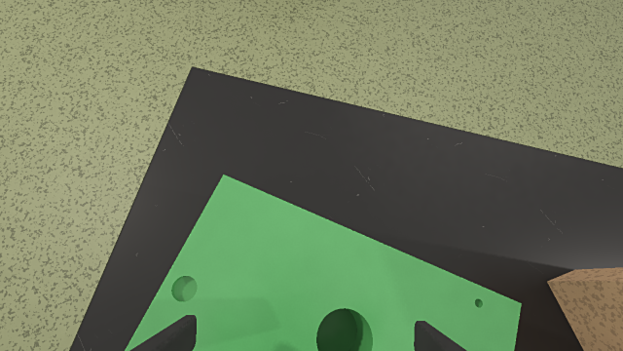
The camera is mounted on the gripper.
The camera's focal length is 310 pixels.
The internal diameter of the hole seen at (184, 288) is 1.4 cm.
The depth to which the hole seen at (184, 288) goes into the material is 0.4 cm.
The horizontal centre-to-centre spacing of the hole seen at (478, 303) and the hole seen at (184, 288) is 17.0 cm.
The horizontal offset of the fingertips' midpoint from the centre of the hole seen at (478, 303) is 10.5 cm.
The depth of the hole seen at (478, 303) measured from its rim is 0.3 cm.
